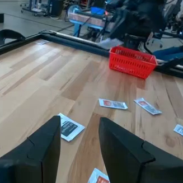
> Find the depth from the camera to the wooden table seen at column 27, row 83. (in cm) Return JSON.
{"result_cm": 42.0}
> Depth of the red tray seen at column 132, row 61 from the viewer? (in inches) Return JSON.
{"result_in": 23.9}
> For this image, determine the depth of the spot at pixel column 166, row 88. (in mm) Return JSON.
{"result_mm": 600}
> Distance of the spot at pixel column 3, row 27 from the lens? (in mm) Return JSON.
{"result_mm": 3218}
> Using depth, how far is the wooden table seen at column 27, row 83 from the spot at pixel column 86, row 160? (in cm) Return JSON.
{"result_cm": 24.5}
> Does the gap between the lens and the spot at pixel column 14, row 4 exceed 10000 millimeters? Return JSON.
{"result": false}
